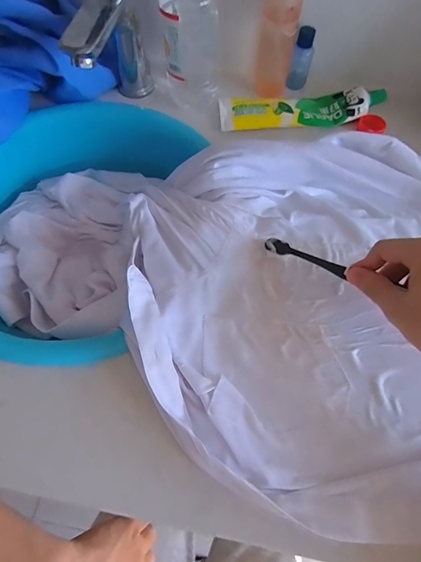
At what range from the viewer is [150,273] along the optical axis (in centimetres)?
34.4

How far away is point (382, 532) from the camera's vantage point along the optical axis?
0.841 ft

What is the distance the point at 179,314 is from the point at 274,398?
0.357 ft

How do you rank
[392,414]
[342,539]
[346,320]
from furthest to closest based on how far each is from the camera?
[346,320], [392,414], [342,539]

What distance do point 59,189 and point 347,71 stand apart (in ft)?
1.38

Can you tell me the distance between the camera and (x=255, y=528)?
0.26m

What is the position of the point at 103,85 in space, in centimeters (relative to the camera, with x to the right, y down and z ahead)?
(-14.5, -26.3, 48.1)

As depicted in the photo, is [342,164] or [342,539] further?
[342,164]

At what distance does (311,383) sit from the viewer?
1.013 feet

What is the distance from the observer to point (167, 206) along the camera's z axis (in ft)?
1.28

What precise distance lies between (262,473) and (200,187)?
27.7 centimetres

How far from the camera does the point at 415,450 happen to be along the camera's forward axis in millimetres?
284

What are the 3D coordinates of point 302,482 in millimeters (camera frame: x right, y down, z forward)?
(69, 151, 270)

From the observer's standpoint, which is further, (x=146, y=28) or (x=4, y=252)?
(x=146, y=28)

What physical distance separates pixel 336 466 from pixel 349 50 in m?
0.50

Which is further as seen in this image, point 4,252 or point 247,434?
point 4,252

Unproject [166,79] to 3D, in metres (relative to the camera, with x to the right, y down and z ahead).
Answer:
(-0.059, -0.273, 0.486)

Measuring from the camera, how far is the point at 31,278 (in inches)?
15.49

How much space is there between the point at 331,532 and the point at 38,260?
1.223 feet

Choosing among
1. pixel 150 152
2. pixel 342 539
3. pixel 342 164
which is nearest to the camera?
pixel 342 539

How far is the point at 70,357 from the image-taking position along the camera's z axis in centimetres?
31.7

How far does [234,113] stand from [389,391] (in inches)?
14.42

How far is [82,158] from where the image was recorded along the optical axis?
0.50 meters
